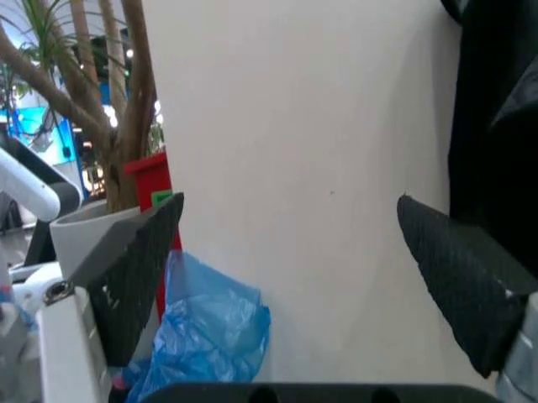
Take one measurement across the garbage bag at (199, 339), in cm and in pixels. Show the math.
True size: about 17.0 cm
Opposite edges: (160, 328), (262, 358)
Size in pixels = sqrt((262 - 160)^2 + (358 - 328)^2) = 106 px
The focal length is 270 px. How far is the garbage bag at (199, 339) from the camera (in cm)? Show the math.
Depth = focal length * true size / size in pixels = 270 * 17.0 / 106 = 43.3 cm
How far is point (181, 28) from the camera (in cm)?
42.5
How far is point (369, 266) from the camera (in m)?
0.45
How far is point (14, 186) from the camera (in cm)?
131.3
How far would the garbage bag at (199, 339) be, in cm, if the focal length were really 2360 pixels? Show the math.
Depth = focal length * true size / size in pixels = 2360 * 17.0 / 106 = 378.5 cm
